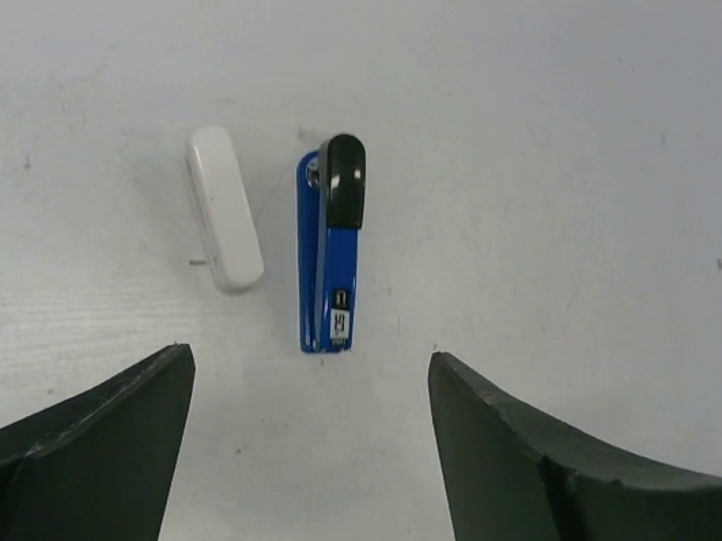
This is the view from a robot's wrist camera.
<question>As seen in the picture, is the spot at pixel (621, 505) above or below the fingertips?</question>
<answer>below</answer>
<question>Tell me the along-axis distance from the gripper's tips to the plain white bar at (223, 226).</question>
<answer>approx. 16.4cm</answer>
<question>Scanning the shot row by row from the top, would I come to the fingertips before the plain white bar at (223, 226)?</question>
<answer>no</answer>
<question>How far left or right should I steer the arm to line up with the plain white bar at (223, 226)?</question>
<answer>6.1cm to the left</answer>
